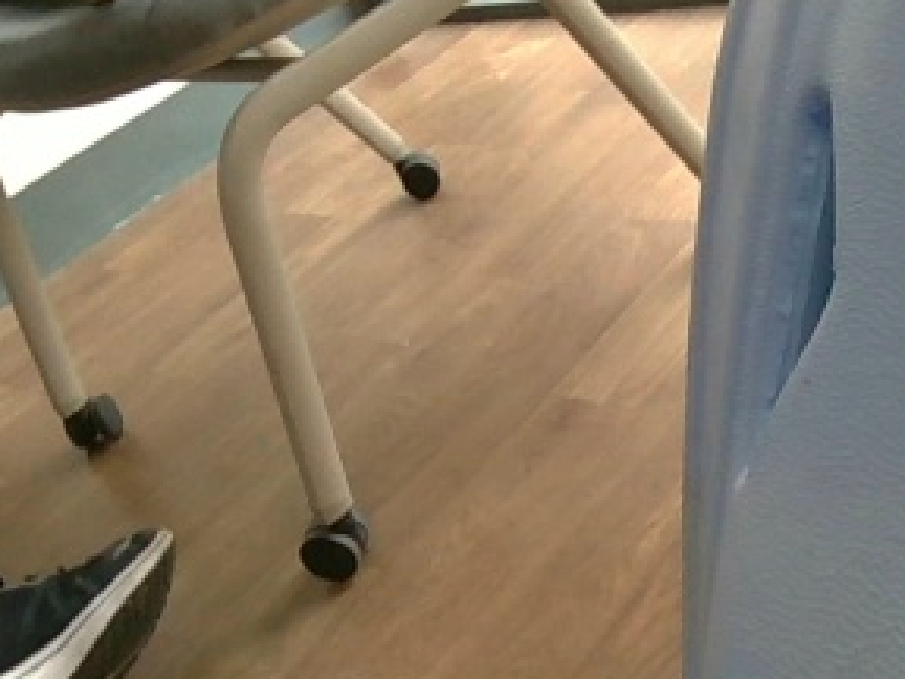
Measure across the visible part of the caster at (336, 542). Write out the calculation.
Real size ≈ 6.2 cm
Opposite edges: (319, 577), (353, 509)
Apparent size = √((353 - 319)² + (577 - 509)²) = 76 px
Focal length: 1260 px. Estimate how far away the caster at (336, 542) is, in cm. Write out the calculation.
Depth = focal length · real size / apparent size = 1260 · 6.2 / 76 = 102.8 cm
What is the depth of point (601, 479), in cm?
99.9
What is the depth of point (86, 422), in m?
1.260
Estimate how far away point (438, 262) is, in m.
1.390
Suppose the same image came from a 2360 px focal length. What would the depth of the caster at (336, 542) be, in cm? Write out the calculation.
Depth = focal length · real size / apparent size = 2360 · 6.2 / 76 = 192.5 cm
